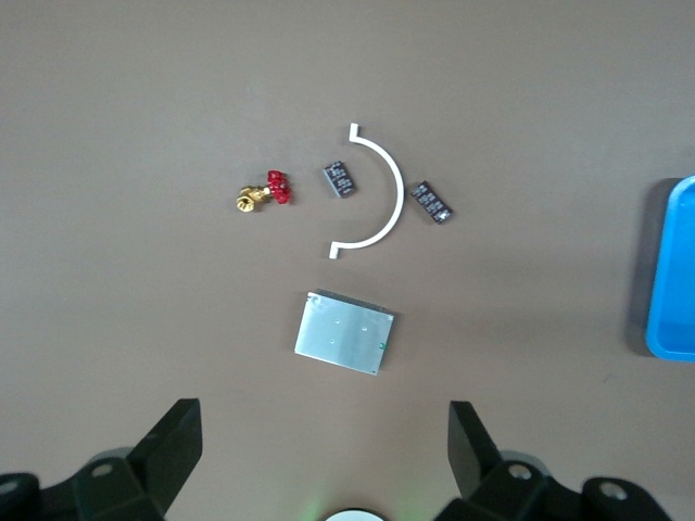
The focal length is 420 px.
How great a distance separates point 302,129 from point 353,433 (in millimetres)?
491

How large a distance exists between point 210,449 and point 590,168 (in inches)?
29.70

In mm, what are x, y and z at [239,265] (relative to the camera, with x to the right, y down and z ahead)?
(-177, 0, 667)

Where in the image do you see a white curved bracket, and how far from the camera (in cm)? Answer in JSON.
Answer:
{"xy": [400, 195], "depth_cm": 61.2}

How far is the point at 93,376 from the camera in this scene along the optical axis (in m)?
0.719

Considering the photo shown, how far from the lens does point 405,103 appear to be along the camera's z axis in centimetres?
60.8

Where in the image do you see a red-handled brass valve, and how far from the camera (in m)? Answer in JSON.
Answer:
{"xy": [266, 193], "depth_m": 0.621}

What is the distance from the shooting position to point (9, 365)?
0.729m

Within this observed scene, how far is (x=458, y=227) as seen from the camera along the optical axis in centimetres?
62.9

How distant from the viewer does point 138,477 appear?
11.1 cm

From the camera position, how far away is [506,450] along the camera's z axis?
26.64 inches

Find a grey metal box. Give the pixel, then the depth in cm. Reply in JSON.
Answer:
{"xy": [344, 331], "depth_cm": 62.9}

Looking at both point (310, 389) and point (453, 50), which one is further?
point (310, 389)

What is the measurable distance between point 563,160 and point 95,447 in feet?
2.977

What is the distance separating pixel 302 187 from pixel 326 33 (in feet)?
0.729

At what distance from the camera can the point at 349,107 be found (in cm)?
61.5

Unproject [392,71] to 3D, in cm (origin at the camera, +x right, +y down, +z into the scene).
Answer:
(6.0, -27.9, 60.2)

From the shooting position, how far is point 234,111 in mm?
630

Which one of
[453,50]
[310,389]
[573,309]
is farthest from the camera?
[310,389]

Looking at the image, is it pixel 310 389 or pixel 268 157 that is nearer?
pixel 268 157
